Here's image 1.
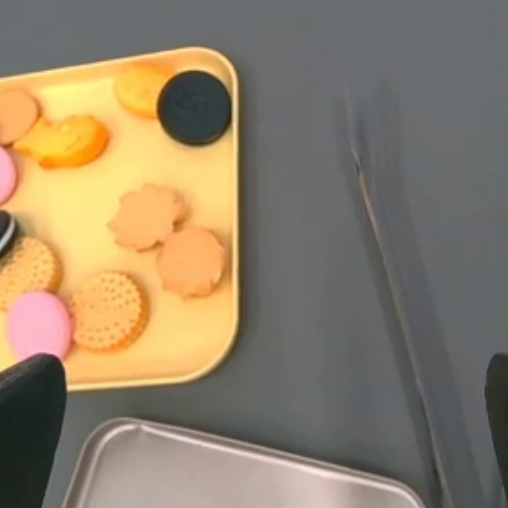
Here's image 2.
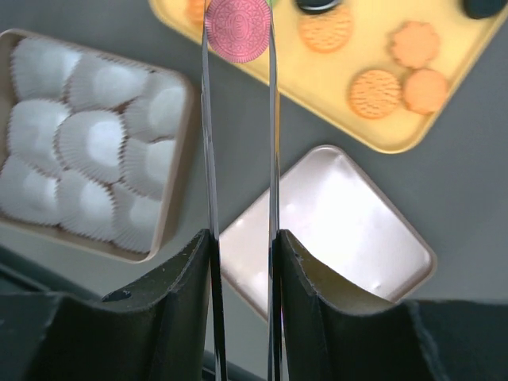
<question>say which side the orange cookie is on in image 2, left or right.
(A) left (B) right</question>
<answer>(B) right</answer>
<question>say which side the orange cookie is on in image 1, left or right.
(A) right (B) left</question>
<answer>(B) left</answer>
